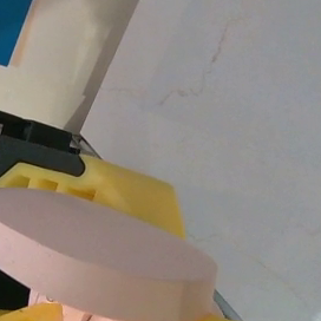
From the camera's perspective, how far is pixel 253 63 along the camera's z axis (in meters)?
0.487

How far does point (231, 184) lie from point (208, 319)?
40.0cm

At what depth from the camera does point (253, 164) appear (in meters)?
0.463

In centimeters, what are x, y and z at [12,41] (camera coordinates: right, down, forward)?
(-21.5, -17.3, 65.5)

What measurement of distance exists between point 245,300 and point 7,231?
15.33 inches

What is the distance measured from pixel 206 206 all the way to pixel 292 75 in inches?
6.16

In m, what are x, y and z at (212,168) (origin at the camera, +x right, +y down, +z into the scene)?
(0.053, 0.008, 0.501)

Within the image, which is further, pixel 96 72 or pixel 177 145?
pixel 96 72

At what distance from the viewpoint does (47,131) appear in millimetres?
183

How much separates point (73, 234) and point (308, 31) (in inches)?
16.19

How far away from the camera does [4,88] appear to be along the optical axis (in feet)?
2.232

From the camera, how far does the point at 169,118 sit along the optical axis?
568 mm

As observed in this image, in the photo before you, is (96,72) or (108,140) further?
(96,72)

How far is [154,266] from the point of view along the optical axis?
0.082 metres

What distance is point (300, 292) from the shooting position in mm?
402

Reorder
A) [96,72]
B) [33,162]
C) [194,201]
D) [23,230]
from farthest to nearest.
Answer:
[96,72], [194,201], [33,162], [23,230]

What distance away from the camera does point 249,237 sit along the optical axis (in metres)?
0.450

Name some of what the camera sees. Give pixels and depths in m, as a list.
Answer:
- cream wall [28,31]: 0.660 m
